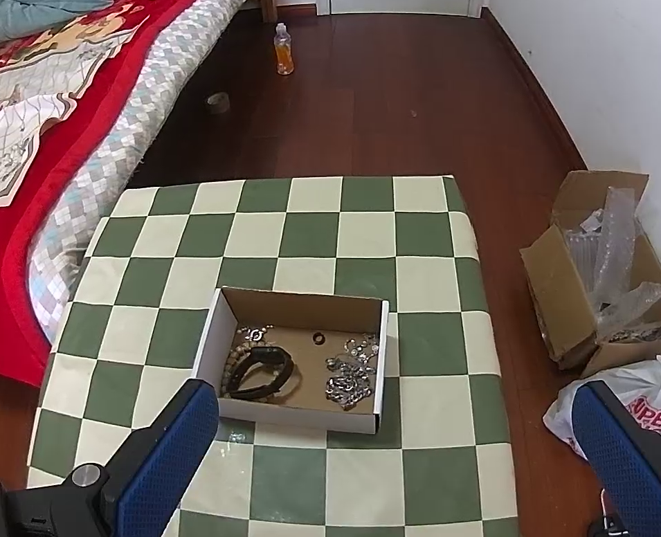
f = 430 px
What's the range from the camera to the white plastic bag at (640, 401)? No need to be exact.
0.60 m
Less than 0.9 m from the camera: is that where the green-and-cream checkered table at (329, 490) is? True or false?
True
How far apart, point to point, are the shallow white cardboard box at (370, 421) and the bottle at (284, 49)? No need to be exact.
1.65 m
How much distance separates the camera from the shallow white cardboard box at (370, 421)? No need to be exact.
0.37 m
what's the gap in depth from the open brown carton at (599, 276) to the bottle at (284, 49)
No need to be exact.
0.77 m
